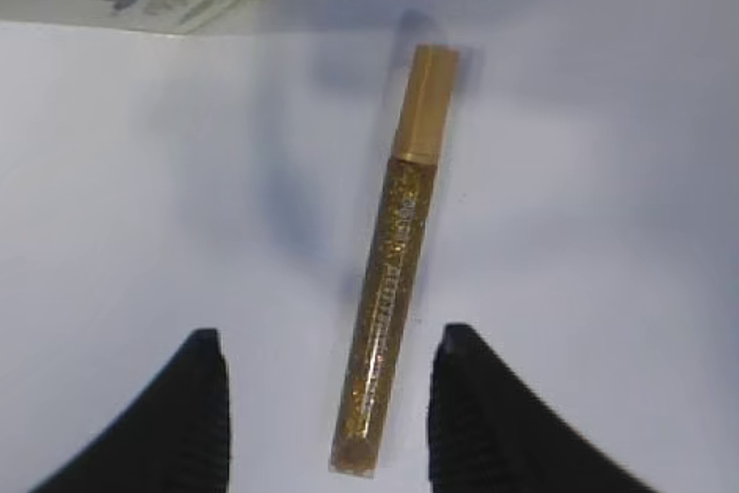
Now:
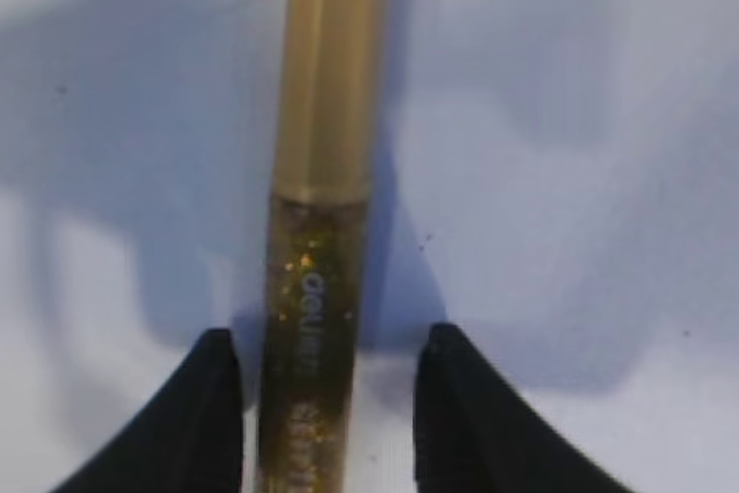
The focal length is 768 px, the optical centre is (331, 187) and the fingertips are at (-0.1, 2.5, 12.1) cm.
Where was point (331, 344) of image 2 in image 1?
[411, 236]
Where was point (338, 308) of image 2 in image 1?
[417, 218]
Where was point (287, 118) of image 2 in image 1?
[405, 117]
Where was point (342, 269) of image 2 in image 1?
[422, 197]
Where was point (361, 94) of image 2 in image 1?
[441, 110]
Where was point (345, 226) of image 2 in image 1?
[427, 176]
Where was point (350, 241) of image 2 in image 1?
[428, 184]
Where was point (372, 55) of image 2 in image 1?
[448, 93]
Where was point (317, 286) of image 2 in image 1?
[409, 203]
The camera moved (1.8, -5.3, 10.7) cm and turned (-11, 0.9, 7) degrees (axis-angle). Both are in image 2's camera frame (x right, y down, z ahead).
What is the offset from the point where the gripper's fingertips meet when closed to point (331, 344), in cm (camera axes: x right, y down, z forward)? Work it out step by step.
In image 1: (411, 236)
Lens distortion: small
With the camera's turn undone = (411, 236) rotated by (11, -0.9, -7) degrees = (396, 79)
Shift in y = 79 - 344 = -265 px
Pixels from centre = 79 - 187 = -108 px
Depth = (focal length · move down - pixels from centre · move ahead) / shift = (768 · (-5.3) - (-108) · 10.7) / (-265) = (-4070.4 - (-1155.6)) / (-265) = -2914.8 / (-265) = 11.0 cm
Right of the camera = (x - centre x) · depth / focal length = (331 - 331) · 11.0 / 768 = 0.0 cm
Down from the camera = (y - centre y) · depth / focal length = (344 - 187) · 11.0 / 768 = 2.2 cm
From the fingertips = (right, down, depth) - fingertips = (0.0, 2.2, 11.0) - (-0.1, 2.5, 12.1) = (0.1, -0.3, -1.1) cm
Would the fingertips close on that exact spot? yes
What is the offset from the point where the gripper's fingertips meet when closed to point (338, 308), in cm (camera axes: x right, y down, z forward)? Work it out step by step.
In image 1: (417, 218)
Lens distortion: small
With the camera's turn undone = (417, 218) rotated by (11, -0.9, -7) degrees = (400, 60)
Shift in y = 60 - 308 = -248 px
Pixels from centre = 60 - 187 = -127 px
Depth = (focal length · move down - pixels from centre · move ahead) / shift = (768 · (-5.3) - (-127) · 10.7) / (-248) = (-4070.4 - (-1358.9)) / (-248) = -2711.5 / (-248) = 10.9 cm
Right of the camera = (x - centre x) · depth / focal length = (338 - 331) · 10.9 / 768 = 0.1 cm
Down from the camera = (y - centre y) · depth / focal length = (308 - 187) · 10.9 / 768 = 1.7 cm
From the fingertips = (right, down, depth) - fingertips = (0.1, 1.7, 10.9) - (-0.1, 2.5, 12.1) = (0.2, -0.8, -1.2) cm
Would the fingertips close on that exact spot? maybe
